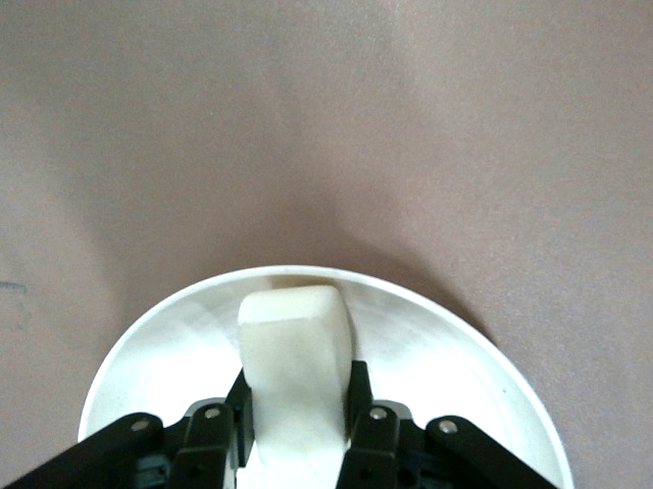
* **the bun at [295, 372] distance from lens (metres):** 0.132
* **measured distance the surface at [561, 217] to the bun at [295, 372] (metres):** 0.110
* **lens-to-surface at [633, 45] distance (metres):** 0.130
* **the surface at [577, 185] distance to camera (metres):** 0.140
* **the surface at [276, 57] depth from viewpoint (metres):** 0.148
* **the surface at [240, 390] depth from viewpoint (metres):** 0.136
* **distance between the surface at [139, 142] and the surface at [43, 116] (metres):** 0.044
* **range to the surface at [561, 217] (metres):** 0.143
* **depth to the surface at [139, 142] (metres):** 0.162
